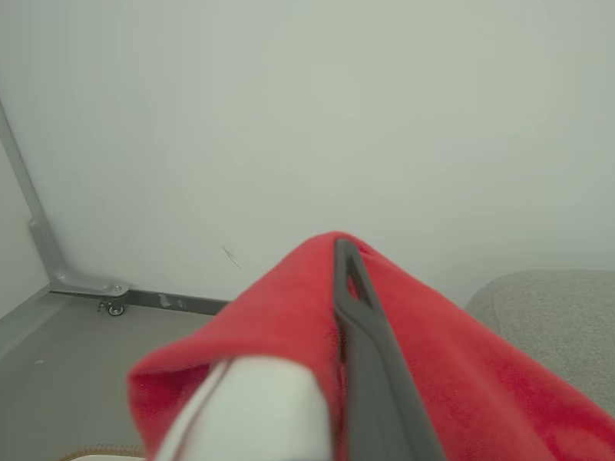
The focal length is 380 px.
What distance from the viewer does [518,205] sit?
63.1 centimetres

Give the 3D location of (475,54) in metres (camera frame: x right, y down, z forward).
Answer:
(0.243, -0.254, 0.548)

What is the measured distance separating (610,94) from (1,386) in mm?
1203

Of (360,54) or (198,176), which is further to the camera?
(198,176)

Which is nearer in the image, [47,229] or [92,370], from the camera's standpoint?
[92,370]

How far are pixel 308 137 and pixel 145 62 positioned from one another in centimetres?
32.5

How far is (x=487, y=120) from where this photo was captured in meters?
0.585

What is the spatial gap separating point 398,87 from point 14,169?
843 millimetres

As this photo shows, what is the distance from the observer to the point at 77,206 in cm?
88.8

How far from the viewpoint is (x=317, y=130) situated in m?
0.663

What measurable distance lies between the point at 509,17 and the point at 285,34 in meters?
0.323

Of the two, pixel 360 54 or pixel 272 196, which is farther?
pixel 272 196

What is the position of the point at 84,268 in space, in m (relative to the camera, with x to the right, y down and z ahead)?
(-0.567, 0.098, 0.972)

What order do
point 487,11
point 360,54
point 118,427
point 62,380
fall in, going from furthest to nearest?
point 62,380 > point 118,427 > point 360,54 > point 487,11

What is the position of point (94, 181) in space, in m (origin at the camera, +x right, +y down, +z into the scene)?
(-0.466, -0.108, 0.841)

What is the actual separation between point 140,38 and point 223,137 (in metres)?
0.219

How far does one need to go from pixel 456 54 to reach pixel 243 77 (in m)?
0.341

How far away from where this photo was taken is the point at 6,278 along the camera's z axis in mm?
841

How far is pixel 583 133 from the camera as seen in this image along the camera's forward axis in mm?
557

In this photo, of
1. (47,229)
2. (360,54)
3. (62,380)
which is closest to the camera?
(360,54)

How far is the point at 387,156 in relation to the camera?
0.651m

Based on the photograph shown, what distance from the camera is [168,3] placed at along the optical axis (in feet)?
2.077

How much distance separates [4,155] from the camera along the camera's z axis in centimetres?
83.1
